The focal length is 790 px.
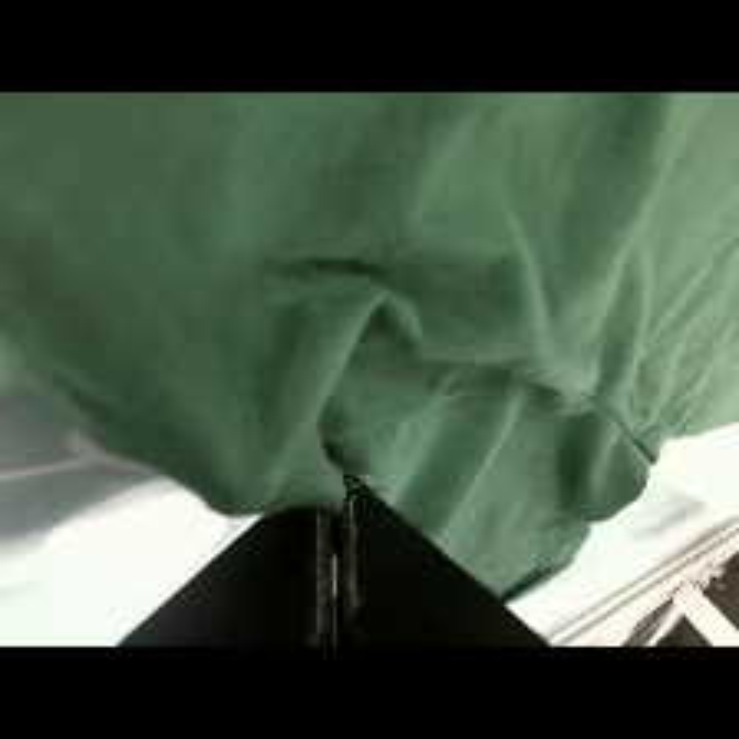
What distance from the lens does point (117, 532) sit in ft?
0.52

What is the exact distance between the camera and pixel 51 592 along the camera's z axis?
15.6 centimetres

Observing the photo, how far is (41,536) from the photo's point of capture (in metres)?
0.14

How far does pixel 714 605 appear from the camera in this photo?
573mm

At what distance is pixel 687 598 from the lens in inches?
22.84
